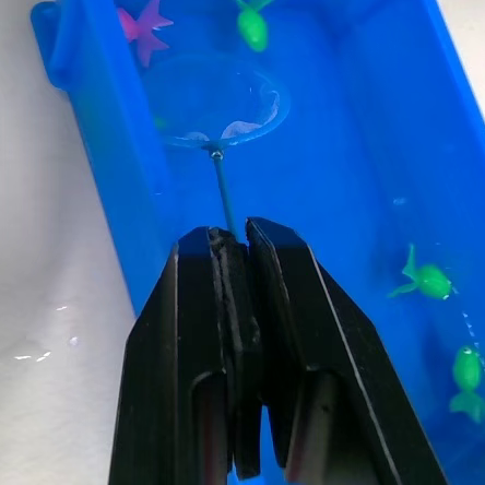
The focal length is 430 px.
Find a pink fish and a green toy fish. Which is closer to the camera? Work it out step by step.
Pink fish: pixel (139, 28), depth ≈ 20.3 cm
Green toy fish: pixel (427, 278), depth ≈ 24.3 cm
Compare the depths: 20.3 < 24.3
Answer: pink fish
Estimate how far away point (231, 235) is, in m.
0.09
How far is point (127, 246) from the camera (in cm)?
17.2
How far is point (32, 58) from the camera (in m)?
0.19
